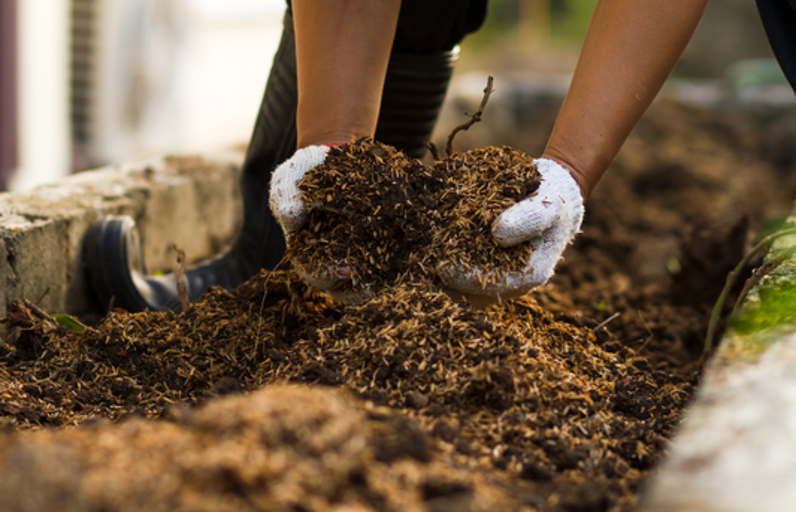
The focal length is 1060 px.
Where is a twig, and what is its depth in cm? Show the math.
Position in the image: (472, 118)
Edge pixels: (447, 153), (492, 78)
Size in pixels = sqrt((492 - 447)^2 + (153 - 78)^2) = 87 px
True size ≈ 7.3 cm
Depth = focal length * true size / size in pixels = 1060 * 7.3 / 87 = 88.9 cm
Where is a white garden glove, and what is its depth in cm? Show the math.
Position in the image: (299, 217)
Edge pixels: (285, 161), (338, 300)
Size in pixels = sqrt((338 - 285)^2 + (300 - 161)^2) = 149 px
True size ≈ 11.7 cm
Depth = focal length * true size / size in pixels = 1060 * 11.7 / 149 = 83.2 cm
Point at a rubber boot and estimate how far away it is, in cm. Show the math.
Position in the image: (263, 155)
Edge pixels: (99, 299), (454, 51)
Size in pixels = sqrt((454 - 99)^2 + (299 - 51)^2) = 433 px
True size ≈ 46.7 cm
Depth = focal length * true size / size in pixels = 1060 * 46.7 / 433 = 114.3 cm
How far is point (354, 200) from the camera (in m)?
0.822
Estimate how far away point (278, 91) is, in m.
1.134
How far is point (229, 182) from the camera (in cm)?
142.0
